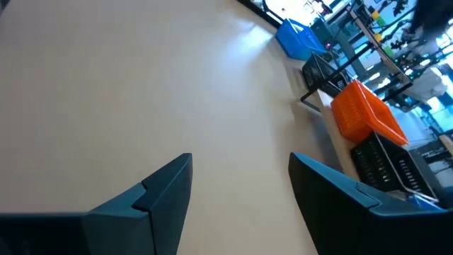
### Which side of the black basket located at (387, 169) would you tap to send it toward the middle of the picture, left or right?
right

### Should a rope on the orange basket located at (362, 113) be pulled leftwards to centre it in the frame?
yes

